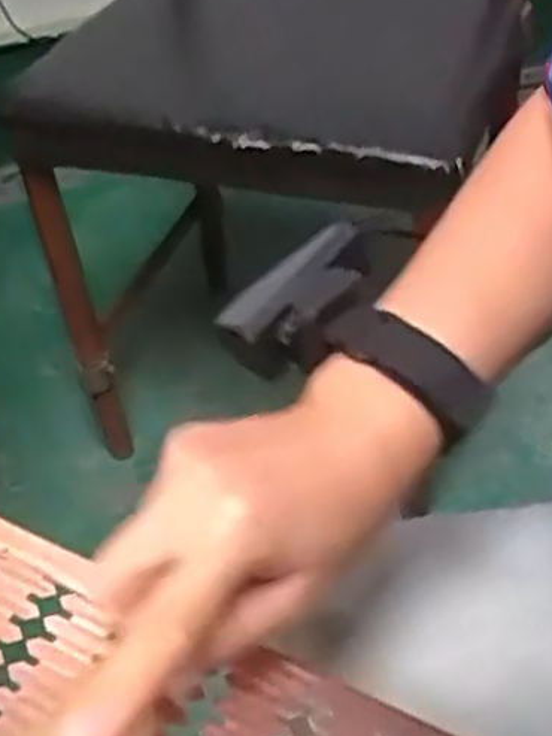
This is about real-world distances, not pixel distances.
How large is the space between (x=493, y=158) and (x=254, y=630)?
230 mm

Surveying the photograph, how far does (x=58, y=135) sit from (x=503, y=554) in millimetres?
499

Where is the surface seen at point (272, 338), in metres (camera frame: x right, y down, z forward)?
(-0.001, -0.012, 0.393)

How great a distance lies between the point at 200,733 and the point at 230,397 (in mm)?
833

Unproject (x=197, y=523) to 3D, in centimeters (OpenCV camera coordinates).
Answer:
(-2.5, 5.0, 32.4)

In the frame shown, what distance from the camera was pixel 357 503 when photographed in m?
0.349

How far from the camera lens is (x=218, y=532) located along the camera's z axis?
1.044 feet

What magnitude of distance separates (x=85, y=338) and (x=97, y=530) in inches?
8.33

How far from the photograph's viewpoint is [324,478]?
0.342 metres

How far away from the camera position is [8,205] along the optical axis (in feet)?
4.484

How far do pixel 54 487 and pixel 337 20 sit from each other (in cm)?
54.5

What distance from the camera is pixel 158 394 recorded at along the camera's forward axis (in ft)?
3.612

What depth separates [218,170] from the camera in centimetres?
73.7

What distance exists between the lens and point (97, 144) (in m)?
0.767

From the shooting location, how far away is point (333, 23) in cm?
92.5

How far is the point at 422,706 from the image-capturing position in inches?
16.12

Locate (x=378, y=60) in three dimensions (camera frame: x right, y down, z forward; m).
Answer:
(0.100, -0.301, 0.953)

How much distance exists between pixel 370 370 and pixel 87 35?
2.071 ft
